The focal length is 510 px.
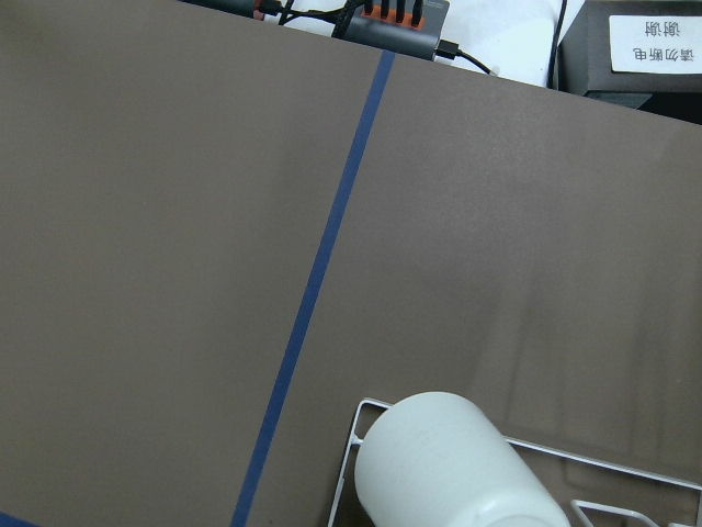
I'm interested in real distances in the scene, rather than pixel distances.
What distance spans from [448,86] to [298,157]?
0.399 ft

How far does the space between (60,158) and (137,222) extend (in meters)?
0.081

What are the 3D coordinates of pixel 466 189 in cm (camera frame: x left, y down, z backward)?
(-8.2, -5.2, -36.2)

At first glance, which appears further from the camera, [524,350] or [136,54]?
[136,54]

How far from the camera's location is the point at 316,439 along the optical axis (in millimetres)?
343

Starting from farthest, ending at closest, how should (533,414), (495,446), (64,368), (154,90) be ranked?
(154,90)
(64,368)
(533,414)
(495,446)

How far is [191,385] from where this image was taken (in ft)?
1.161

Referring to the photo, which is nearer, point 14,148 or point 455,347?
point 455,347

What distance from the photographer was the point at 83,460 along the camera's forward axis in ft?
1.151

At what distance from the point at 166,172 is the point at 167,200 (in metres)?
0.021

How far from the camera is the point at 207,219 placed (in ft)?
1.216

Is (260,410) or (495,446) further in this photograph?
(260,410)

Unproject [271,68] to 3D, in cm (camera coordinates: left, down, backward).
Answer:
(6.1, -14.6, -38.4)

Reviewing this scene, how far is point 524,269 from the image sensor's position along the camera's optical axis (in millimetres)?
351

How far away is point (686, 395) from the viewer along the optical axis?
33.2cm

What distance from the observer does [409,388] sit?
0.344m

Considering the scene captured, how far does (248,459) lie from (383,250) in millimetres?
170

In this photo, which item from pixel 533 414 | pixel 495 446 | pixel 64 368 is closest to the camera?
pixel 495 446

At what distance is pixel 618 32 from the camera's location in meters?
0.406

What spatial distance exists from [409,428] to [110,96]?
334 mm

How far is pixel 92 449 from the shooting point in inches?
13.84

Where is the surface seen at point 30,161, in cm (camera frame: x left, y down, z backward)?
(24.6, -7.6, -38.6)

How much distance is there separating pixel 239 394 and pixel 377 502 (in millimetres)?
158
